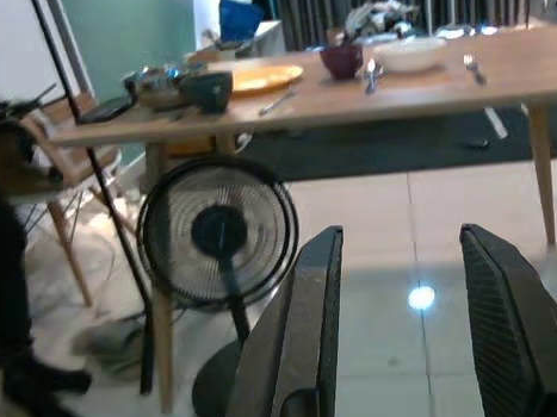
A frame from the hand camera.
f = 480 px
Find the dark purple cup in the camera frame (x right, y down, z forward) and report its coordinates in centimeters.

(-1.7, -22.1, 92.5)

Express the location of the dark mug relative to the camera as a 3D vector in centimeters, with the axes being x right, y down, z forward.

(-24.0, -15.0, 83.6)

